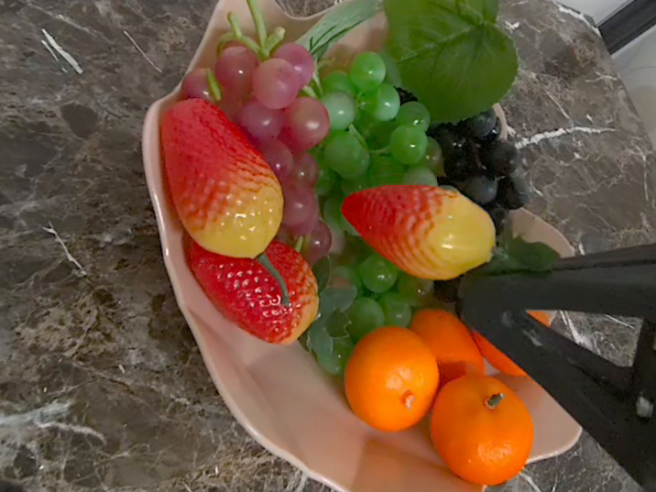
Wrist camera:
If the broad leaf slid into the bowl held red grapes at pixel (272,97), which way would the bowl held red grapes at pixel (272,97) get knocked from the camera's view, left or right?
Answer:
Left.
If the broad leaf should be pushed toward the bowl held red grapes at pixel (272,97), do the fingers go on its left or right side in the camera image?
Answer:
Right.
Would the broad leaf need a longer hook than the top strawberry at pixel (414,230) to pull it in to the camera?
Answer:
Yes.
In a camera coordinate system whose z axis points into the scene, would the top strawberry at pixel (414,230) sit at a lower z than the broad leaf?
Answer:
Yes.
